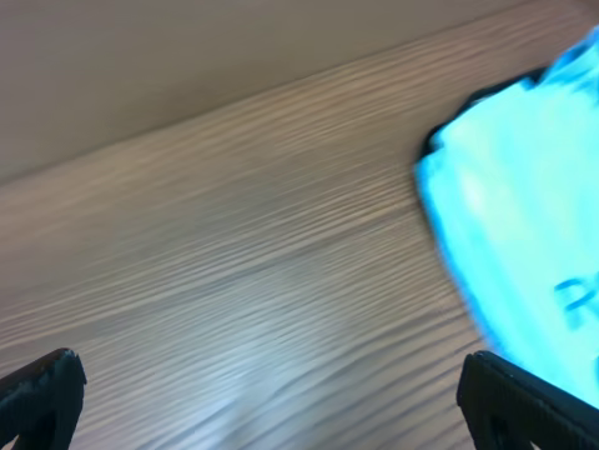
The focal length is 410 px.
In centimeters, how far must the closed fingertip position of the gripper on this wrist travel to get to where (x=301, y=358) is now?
20.4

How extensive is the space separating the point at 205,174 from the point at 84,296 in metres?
0.141

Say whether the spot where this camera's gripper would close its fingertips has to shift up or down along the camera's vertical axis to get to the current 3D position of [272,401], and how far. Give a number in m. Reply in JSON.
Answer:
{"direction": "down", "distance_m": 0.086}

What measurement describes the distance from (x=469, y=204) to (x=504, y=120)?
0.080 metres

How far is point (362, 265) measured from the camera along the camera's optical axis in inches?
12.65

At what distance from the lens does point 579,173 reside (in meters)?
0.338

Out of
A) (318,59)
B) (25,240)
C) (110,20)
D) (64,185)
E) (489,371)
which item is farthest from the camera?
(318,59)

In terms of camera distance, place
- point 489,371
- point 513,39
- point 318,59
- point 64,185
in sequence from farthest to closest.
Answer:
point 513,39, point 318,59, point 64,185, point 489,371

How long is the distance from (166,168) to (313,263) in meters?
0.158

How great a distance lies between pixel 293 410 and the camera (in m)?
0.274

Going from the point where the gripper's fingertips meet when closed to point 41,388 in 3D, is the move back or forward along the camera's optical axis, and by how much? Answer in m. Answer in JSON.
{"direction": "back", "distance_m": 0.019}

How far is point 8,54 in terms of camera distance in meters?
0.257

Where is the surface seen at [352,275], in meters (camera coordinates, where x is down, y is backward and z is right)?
(0.039, -0.317, 0.040)

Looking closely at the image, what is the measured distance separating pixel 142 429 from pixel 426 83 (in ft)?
1.275

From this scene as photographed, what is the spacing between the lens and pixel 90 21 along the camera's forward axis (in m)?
0.265

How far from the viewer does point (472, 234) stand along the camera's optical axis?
0.318 meters

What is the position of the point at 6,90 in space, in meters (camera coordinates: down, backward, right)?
(-0.098, -0.277, -0.213)

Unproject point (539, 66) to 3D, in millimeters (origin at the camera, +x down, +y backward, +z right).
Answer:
(-158, -420, 240)

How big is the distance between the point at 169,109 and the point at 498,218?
0.293 m

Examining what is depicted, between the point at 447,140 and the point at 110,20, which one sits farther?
the point at 447,140

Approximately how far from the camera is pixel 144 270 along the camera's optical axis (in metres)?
0.314

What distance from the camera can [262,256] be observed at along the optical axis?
0.322 metres

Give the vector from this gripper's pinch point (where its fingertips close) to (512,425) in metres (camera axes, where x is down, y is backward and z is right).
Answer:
(0.004, 0.015, 0.047)

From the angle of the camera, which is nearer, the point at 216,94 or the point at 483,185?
the point at 483,185

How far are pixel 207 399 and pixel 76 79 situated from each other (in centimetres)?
25.6

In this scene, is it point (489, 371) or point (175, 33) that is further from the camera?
point (175, 33)

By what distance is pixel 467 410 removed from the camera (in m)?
0.096
